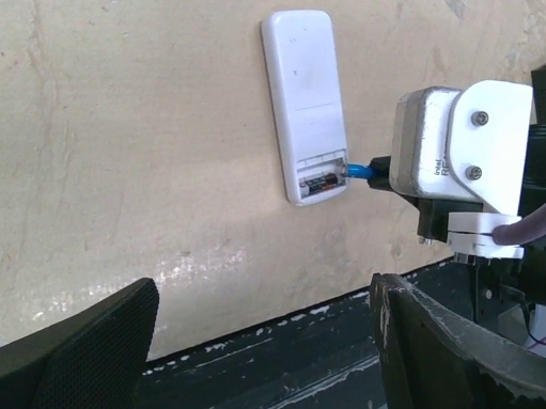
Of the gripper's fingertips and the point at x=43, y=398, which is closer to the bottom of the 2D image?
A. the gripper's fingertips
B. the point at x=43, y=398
B
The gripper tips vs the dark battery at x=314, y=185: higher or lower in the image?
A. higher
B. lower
B
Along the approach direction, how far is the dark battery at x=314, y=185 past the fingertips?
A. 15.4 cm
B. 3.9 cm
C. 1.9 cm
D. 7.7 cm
A
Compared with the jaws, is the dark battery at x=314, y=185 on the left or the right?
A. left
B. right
B
